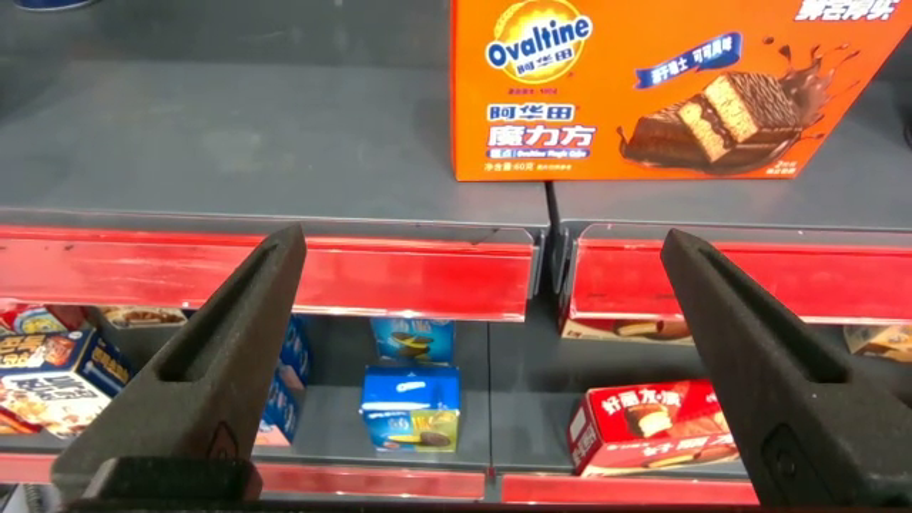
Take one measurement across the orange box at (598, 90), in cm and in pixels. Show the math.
Actual span ≈ 17.4 cm
Opposite edges: (451, 90), (862, 90)
Span in the image = 862 - 451 = 411 px
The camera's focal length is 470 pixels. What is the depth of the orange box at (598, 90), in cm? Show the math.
Depth = focal length × actual span / span in the image = 470 × 17.4 / 411 = 19.9 cm
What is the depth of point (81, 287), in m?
0.23
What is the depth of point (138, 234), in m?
0.22
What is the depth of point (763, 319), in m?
0.09
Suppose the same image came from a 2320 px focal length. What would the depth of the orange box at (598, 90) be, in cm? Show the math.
Depth = focal length × actual span / span in the image = 2320 × 17.4 / 411 = 98.2 cm
